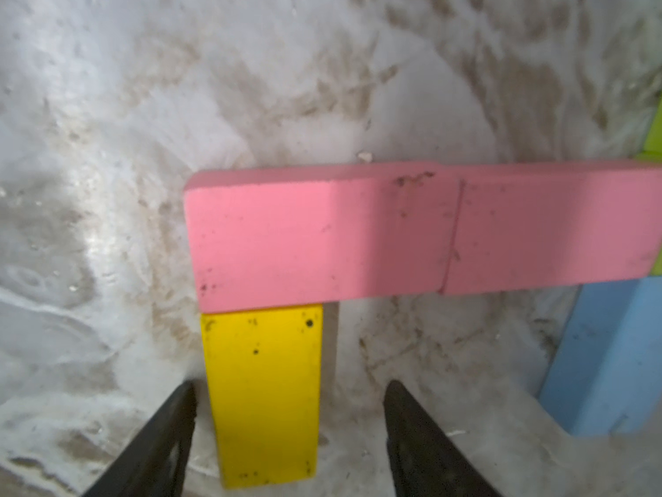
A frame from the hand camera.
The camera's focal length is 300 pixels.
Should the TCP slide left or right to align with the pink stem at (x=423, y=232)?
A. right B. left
A. right
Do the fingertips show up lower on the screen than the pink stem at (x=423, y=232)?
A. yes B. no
A. yes
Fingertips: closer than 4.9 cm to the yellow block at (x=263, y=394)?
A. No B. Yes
B. Yes
